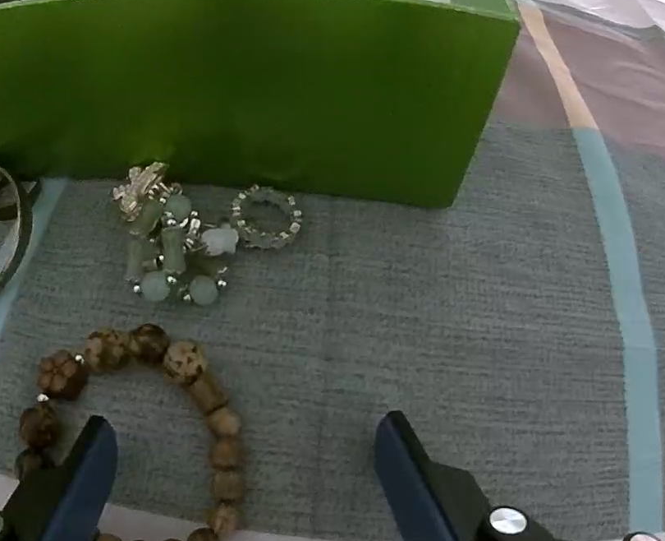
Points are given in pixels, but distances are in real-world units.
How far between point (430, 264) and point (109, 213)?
0.338 feet

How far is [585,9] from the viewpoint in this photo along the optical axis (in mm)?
259

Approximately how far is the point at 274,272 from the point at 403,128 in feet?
0.181

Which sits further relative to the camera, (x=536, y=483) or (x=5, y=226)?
(x=5, y=226)

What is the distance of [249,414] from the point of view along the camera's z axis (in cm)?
12.5

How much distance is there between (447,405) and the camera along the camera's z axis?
0.430 feet

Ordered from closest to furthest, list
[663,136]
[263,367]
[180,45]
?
[180,45], [263,367], [663,136]

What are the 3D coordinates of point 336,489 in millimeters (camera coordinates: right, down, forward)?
(2, 54, 118)

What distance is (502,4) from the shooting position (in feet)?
0.349

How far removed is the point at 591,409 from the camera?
0.134 meters

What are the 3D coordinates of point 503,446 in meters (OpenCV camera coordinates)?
(0.048, 0.047, 0.127)

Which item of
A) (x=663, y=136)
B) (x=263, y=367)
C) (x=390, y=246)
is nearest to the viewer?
(x=263, y=367)

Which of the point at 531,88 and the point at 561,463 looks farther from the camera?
the point at 531,88

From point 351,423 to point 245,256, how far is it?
5.8 cm

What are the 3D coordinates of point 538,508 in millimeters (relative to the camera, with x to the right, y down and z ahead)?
(59, 62, 119)

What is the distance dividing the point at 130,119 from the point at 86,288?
0.052m

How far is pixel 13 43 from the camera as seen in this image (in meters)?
0.104

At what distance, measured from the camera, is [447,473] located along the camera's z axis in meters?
0.092

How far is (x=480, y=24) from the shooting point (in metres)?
0.101

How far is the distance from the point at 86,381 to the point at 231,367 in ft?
0.133

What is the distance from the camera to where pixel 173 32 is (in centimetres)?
10.6

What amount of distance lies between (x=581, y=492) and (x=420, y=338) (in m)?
0.066
